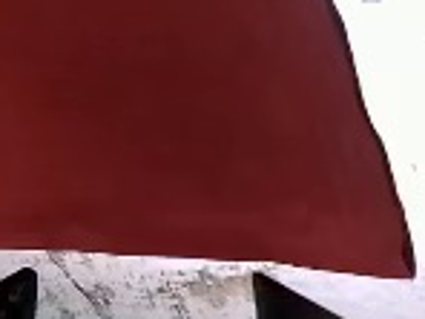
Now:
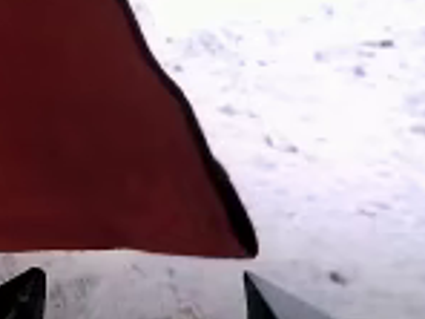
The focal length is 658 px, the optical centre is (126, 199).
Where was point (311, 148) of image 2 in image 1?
out of view
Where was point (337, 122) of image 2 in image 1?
out of view
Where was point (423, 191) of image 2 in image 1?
out of view
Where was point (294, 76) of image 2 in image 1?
out of view
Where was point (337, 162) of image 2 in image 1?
out of view
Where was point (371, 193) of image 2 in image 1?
out of view
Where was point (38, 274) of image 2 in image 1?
on the gripper
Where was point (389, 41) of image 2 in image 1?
out of view
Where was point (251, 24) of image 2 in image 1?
out of view
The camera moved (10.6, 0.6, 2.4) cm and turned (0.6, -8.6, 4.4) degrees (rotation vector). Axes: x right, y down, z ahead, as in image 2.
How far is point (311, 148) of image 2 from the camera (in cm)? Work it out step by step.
In image 1: out of view, so can't triangulate
Depth ~ 18.6 cm
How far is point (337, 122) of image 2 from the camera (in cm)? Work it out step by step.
In image 1: out of view, so can't triangulate
Depth ~ 17.8 cm
